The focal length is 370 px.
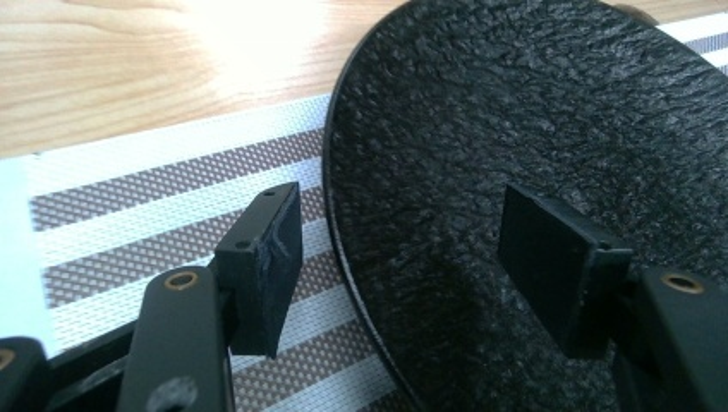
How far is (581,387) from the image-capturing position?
105 millimetres

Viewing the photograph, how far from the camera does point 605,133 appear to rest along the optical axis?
0.523ft

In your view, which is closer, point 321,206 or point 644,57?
point 321,206

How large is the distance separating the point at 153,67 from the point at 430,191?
13.0 centimetres

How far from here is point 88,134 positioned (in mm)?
141

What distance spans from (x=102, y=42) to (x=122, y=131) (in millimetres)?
48

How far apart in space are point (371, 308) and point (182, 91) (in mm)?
127

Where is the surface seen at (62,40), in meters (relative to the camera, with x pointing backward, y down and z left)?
(-0.156, -0.070, 0.127)

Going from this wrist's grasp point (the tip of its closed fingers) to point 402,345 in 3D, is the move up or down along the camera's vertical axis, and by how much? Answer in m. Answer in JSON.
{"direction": "down", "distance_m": 0.032}

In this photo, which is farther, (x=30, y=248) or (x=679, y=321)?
(x=30, y=248)

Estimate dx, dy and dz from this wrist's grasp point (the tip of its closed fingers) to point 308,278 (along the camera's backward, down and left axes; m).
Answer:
(-0.003, 0.020, 0.027)

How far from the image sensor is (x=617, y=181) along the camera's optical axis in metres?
0.150

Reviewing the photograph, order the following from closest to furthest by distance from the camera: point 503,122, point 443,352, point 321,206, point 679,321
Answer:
point 679,321
point 443,352
point 321,206
point 503,122

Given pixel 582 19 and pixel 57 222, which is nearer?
pixel 57 222

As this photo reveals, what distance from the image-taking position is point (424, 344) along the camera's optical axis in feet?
0.308

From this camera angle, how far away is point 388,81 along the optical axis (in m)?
0.130

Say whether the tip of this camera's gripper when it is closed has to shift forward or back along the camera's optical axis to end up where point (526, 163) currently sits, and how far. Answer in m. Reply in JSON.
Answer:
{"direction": "forward", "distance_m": 0.030}

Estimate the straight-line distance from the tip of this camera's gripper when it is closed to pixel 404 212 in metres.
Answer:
0.003

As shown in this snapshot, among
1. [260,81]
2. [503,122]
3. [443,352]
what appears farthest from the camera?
[260,81]

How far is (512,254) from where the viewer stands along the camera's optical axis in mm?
101

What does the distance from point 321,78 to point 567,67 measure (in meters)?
0.113

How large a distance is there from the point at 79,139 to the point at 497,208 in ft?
0.511

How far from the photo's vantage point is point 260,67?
0.565 feet

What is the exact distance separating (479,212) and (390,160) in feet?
0.116

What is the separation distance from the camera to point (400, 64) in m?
0.135

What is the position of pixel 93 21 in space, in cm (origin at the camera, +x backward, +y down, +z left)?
(-16.3, -8.1, 11.9)

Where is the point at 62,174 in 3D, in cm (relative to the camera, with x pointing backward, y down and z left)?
(-11.1, -1.0, 9.0)
